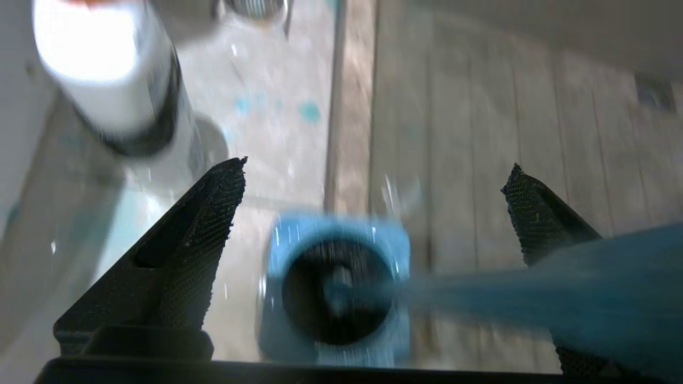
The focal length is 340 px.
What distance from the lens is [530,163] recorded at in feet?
1.542

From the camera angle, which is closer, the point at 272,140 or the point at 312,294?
the point at 312,294

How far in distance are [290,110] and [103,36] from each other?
24.5 centimetres

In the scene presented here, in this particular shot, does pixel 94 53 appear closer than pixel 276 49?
Yes

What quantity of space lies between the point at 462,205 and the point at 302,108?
9.11 inches

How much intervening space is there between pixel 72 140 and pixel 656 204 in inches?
31.09

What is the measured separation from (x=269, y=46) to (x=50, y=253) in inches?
13.01

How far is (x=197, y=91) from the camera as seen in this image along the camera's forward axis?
40.1 centimetres

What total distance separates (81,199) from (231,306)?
0.194 metres

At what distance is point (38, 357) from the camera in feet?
1.017

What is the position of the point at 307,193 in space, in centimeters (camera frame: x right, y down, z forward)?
(-4.1, 0.0, 40.2)

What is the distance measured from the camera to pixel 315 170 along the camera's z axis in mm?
410

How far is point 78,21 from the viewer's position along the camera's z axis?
178 mm

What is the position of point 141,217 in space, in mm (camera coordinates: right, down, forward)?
(-214, 25, 363)

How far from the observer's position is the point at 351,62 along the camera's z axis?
389mm

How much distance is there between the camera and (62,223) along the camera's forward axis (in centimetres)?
34.9

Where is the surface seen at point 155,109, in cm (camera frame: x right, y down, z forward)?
(-12.6, -5.7, 23.1)

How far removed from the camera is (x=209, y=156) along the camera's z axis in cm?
38.5

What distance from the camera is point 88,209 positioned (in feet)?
1.172

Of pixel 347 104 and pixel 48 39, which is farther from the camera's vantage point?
pixel 347 104

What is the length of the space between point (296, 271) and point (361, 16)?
313 millimetres
